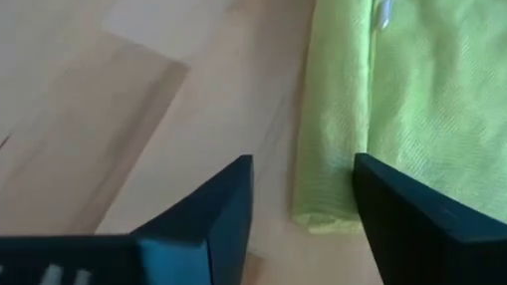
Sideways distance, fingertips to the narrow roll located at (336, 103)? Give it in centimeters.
1.2 centimeters to the right
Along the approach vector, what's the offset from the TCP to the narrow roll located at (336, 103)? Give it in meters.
0.013 meters
